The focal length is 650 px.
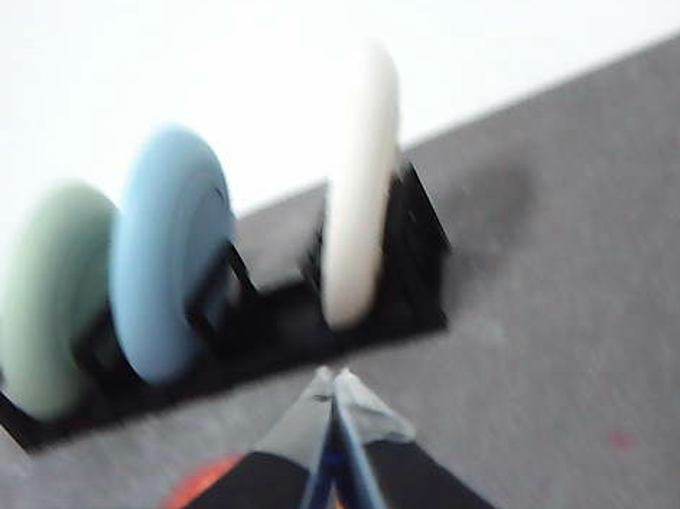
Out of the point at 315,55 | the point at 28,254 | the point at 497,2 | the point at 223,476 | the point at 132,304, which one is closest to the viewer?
the point at 223,476

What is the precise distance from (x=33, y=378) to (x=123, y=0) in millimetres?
474

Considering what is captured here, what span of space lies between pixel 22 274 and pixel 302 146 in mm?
430

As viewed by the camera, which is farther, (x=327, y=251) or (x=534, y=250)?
(x=534, y=250)

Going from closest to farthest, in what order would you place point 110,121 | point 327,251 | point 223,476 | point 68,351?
point 223,476, point 327,251, point 68,351, point 110,121

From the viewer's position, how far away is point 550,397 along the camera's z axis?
13.63 inches

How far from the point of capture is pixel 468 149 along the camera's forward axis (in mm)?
697

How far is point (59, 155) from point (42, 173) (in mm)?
43

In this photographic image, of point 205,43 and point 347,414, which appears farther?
point 205,43

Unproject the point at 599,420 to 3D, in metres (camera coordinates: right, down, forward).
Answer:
(0.127, 0.081, 0.318)

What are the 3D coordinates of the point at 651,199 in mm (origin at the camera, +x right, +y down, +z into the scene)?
(217, -38, 458)

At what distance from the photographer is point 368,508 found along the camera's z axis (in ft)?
0.289

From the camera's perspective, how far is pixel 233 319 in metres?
0.552

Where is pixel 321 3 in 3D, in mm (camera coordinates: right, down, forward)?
(-21, -279, 731)

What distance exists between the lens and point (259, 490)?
0.084m

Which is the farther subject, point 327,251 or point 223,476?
point 327,251

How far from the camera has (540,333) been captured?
393mm

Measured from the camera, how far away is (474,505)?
83mm

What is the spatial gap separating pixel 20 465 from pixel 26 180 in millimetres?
466

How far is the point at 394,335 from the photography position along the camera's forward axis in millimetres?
453

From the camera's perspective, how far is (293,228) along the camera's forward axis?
2.421ft

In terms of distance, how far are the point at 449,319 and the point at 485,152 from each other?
0.898 ft

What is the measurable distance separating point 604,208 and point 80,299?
40.6 cm
